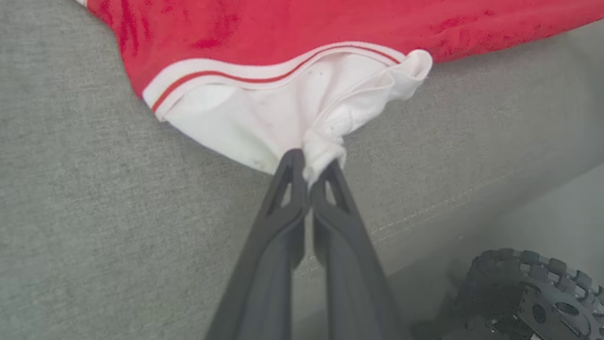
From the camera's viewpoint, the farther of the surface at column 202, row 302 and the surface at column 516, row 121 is the surface at column 516, row 121.
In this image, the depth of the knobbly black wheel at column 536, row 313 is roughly 46.0 centimeters.
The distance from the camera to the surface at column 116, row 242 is 17.0 centimeters.
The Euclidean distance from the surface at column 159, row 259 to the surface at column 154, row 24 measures 12.7 centimeters.
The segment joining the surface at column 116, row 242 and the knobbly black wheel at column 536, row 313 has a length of 51.0 centimeters.
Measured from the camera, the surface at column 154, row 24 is 19.8 centimeters away.
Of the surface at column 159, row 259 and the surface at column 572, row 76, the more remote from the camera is the surface at column 572, row 76.
